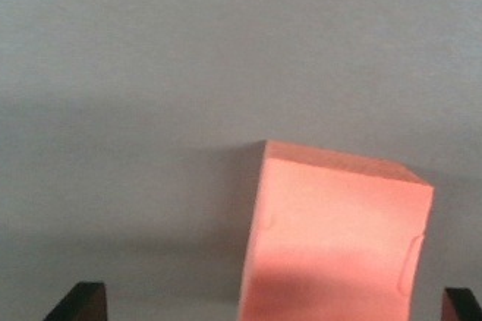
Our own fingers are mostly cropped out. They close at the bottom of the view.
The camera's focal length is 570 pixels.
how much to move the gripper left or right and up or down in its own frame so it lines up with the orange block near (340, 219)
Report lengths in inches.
You'd move 0.8 inches to the right and 0.9 inches up.
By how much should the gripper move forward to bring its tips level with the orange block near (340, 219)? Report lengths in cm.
2.8 centimeters.
